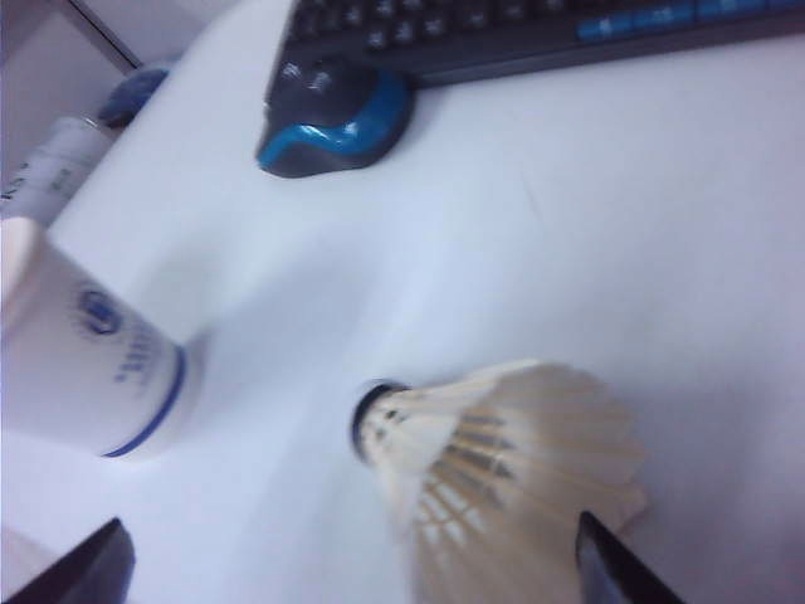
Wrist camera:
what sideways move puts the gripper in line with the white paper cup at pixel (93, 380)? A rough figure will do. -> Roughly 0.11 m to the left.
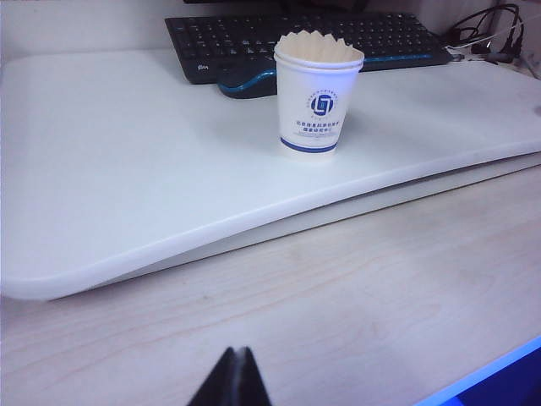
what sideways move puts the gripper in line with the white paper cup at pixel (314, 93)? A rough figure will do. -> Roughly 0.04 m to the right.
